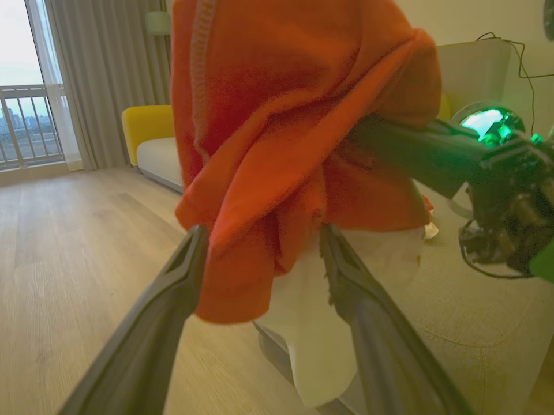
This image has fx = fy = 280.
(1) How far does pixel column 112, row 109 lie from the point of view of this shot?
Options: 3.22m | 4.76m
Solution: 3.22m
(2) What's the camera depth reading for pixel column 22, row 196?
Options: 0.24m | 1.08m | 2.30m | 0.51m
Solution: 2.30m
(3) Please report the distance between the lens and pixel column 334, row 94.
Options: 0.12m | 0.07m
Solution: 0.12m
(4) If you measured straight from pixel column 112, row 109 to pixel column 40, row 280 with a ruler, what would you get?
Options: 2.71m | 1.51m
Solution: 2.71m
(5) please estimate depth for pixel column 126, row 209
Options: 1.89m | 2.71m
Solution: 1.89m
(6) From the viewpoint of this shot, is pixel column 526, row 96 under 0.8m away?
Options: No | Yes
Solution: No
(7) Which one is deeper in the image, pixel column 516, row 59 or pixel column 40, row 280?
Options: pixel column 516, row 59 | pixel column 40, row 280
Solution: pixel column 516, row 59
